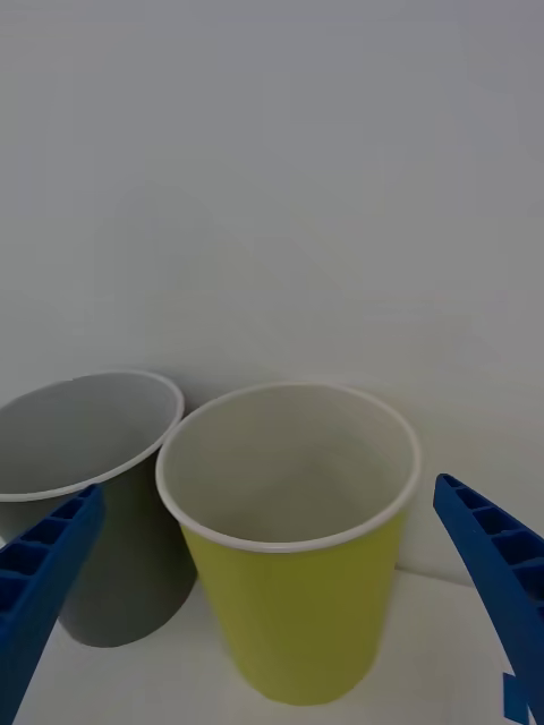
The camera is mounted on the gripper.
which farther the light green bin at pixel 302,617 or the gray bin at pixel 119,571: the gray bin
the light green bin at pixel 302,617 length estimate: 27.5 centimeters
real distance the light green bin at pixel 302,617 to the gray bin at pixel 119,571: 17.9 centimeters
